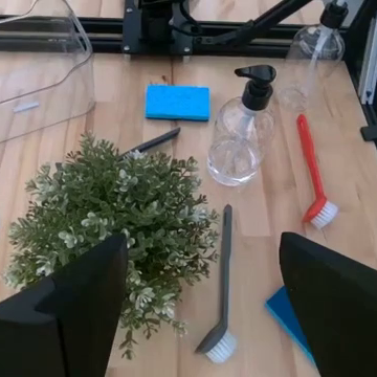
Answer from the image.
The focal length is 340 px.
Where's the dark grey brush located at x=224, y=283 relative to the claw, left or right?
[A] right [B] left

A

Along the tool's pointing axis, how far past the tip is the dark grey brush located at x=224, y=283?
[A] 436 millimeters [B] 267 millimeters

B

